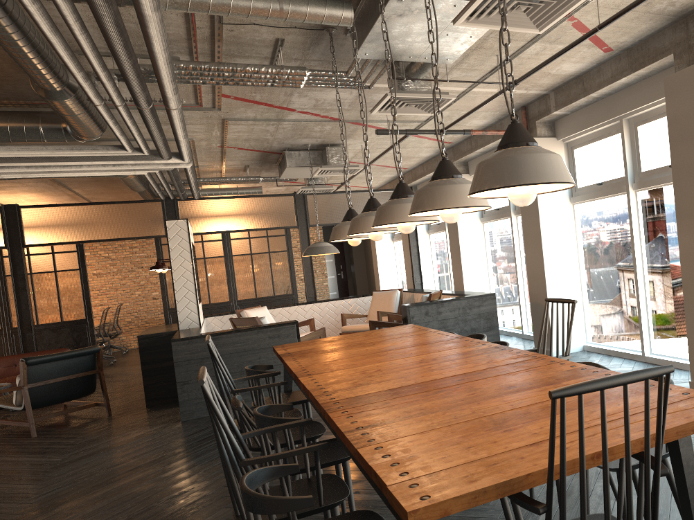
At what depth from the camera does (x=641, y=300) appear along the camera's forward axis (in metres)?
5.52

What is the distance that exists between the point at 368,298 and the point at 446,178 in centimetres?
800

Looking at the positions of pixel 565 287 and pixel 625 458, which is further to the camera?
pixel 565 287

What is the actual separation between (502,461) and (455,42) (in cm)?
331

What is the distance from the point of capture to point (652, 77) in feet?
16.2

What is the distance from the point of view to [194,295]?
7646 mm

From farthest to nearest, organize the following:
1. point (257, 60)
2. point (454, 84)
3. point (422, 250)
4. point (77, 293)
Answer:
1. point (422, 250)
2. point (77, 293)
3. point (454, 84)
4. point (257, 60)

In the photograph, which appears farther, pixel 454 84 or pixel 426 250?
pixel 426 250

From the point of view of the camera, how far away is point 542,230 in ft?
21.7

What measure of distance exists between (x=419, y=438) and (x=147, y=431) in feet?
16.2

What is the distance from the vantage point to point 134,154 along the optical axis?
6831 millimetres

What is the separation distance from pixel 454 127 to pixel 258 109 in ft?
8.56

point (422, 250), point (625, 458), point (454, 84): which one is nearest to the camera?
point (625, 458)

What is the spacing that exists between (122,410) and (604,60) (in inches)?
257

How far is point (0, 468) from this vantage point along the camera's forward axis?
5.83 meters

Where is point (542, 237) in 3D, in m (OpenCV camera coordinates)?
(2.28, -0.28, 6.62)

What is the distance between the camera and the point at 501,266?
8989 mm

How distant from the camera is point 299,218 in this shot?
1094 centimetres

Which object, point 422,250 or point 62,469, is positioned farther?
point 422,250

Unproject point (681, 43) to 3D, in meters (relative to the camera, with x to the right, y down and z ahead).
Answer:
(2.67, -1.81, 4.22)

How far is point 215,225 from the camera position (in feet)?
35.1

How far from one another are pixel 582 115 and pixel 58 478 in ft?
19.0

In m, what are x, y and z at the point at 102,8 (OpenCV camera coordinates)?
(-1.10, -1.19, 3.22)
